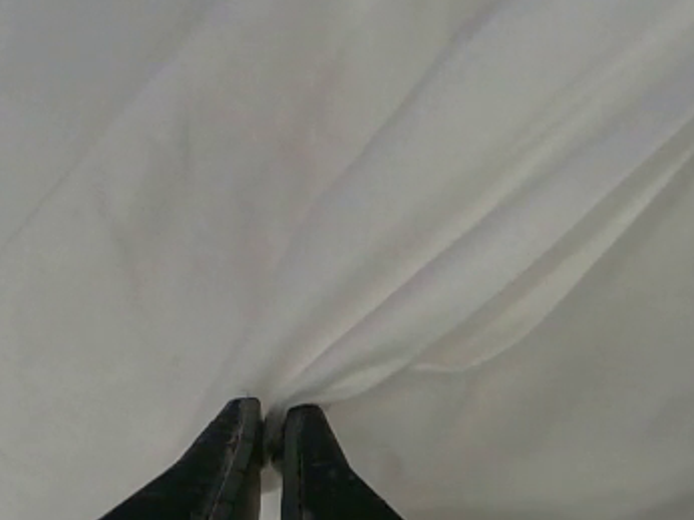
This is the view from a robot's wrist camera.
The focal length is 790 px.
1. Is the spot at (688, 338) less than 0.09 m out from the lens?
No.
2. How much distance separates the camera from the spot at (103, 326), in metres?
Roughly 0.210 m.
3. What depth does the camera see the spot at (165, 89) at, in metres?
Roughly 0.220 m.
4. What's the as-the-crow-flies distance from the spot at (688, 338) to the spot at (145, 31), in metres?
Roughly 0.170 m.
